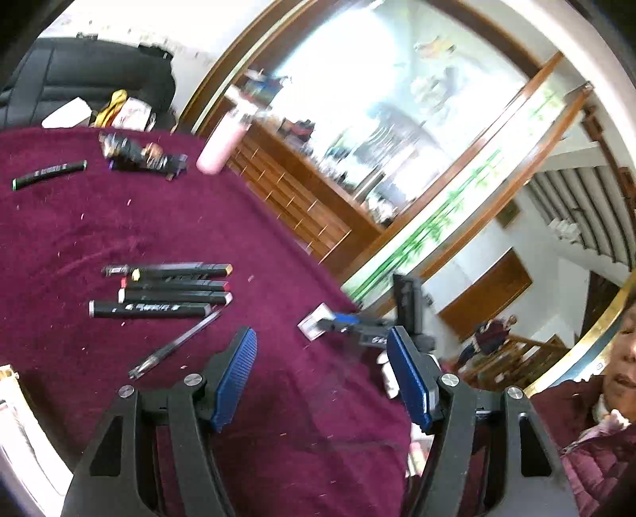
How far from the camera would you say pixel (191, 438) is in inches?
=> 1.8 in
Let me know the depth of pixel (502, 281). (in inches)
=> 133.0 in
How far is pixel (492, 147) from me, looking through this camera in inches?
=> 32.3 in
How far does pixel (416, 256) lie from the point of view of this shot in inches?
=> 43.8 in
